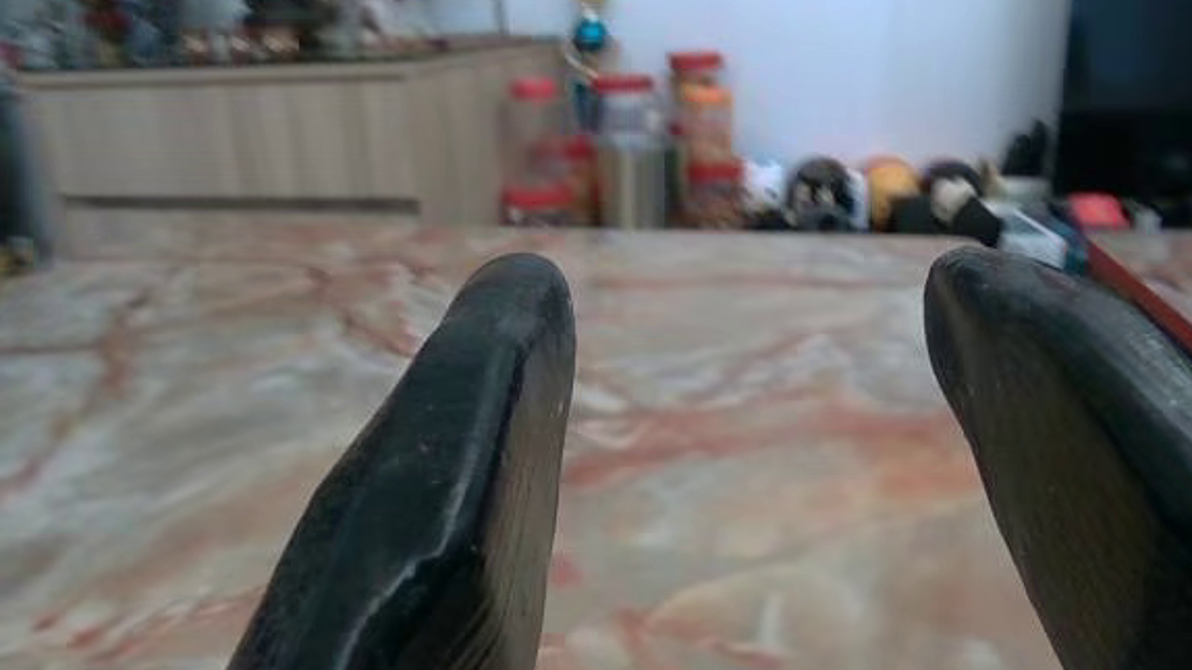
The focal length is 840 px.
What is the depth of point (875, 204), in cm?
131.3
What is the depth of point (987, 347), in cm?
8.7
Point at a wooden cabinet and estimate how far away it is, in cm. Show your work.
Pixel: (252, 119)
Edge pixels: (42, 157), (498, 129)
Apparent span = √((498 - 42)² + (157 - 129)²) = 457 px
Real span ≈ 57.5 cm
Distance = focal length × real span / apparent span = 840 × 57.5 / 457 = 105.7 cm
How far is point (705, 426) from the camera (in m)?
0.437
